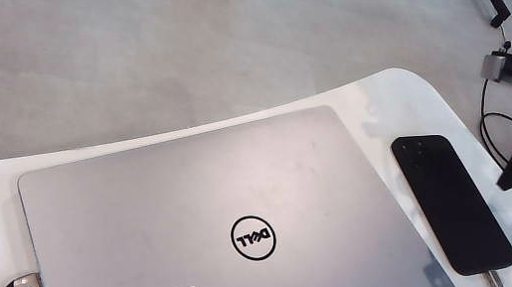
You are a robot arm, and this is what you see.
Does hugging the right side of the frame give less or more clearance from the black phone than hugging the left side? Less
To get the black phone out of the picture by the longest sideways route, do I slide it right or left? Left
